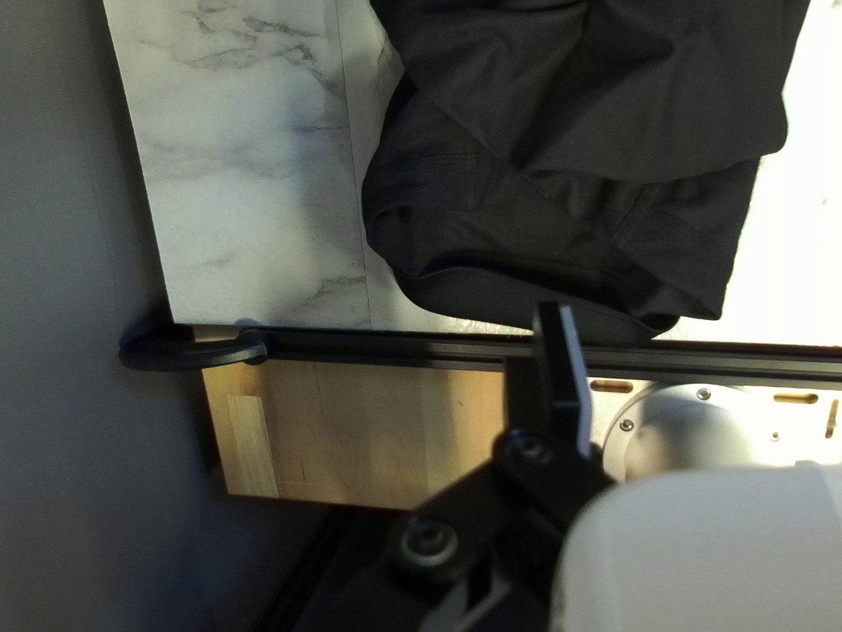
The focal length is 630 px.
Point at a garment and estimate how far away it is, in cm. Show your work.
Pixel: (585, 117)
Edge pixels: (368, 172), (755, 172)
Size in pixels = 755 - 368 = 387 px
Actual size ≈ 21.5 cm
Distance from the camera = focal length * actual size / size in pixels = 630 * 21.5 / 387 = 35.0 cm
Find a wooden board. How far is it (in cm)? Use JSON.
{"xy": [340, 433], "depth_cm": 50.6}
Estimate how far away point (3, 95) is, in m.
0.37
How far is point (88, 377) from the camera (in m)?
0.45
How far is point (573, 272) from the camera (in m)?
0.40
